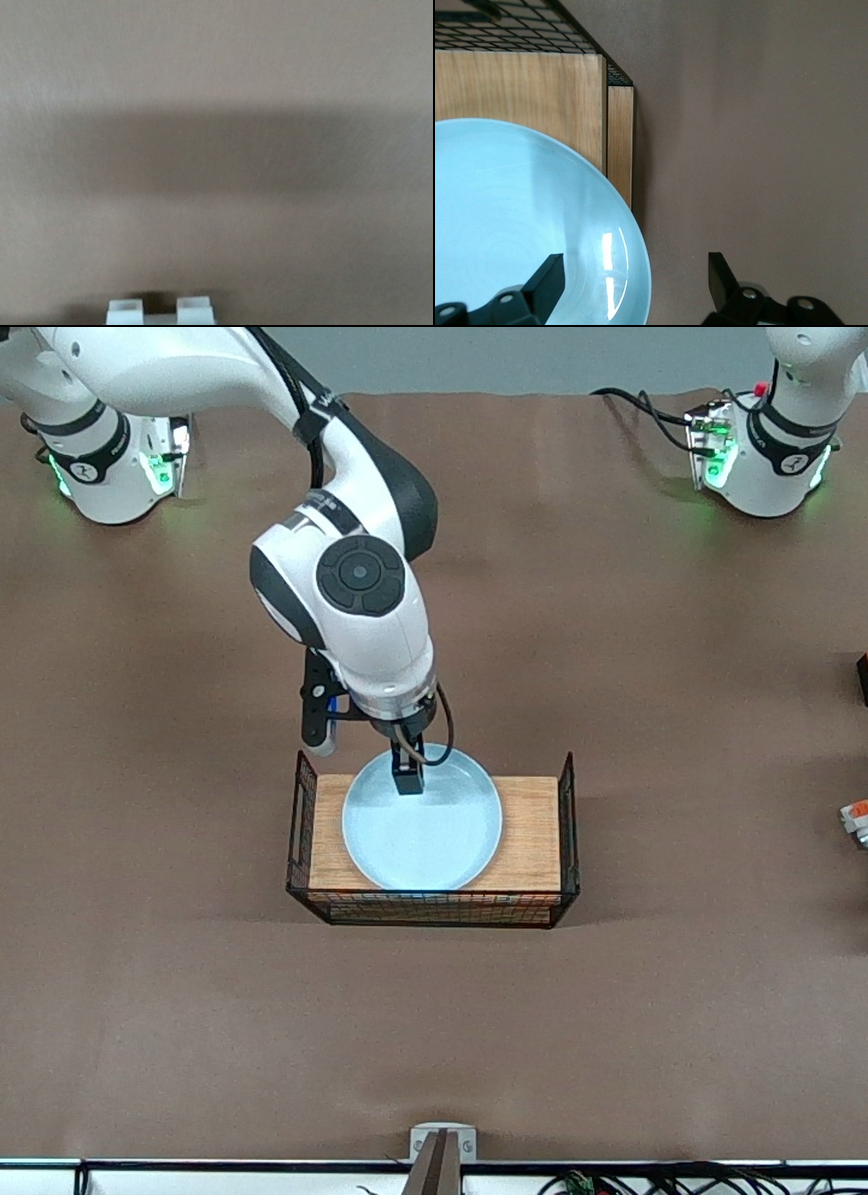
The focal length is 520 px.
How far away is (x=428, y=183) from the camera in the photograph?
187mm

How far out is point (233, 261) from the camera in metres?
0.179

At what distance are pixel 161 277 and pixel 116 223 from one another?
0.080 ft

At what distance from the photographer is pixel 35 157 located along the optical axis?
0.169 m

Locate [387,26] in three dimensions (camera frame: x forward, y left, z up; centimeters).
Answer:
(18.2, -5.9, 4.7)

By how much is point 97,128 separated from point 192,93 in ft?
0.111

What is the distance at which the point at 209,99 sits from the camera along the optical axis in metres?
0.176

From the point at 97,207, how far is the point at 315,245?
77mm

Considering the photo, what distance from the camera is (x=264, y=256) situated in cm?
18.1

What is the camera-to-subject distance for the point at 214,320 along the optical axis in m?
0.164

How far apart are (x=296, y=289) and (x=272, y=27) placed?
0.301 feet

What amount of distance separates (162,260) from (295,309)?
0.165ft

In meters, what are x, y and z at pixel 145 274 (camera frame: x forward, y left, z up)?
(0.176, 0.024, -0.039)

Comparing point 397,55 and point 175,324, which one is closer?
point 175,324

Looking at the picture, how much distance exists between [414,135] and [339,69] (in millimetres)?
36

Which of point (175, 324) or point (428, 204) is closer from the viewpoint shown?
point (175, 324)

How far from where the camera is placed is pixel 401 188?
0.610ft

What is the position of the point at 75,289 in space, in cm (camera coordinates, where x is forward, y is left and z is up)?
(17.3, 4.8, -4.3)

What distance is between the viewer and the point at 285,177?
18.0cm

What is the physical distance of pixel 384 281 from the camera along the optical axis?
18.7cm
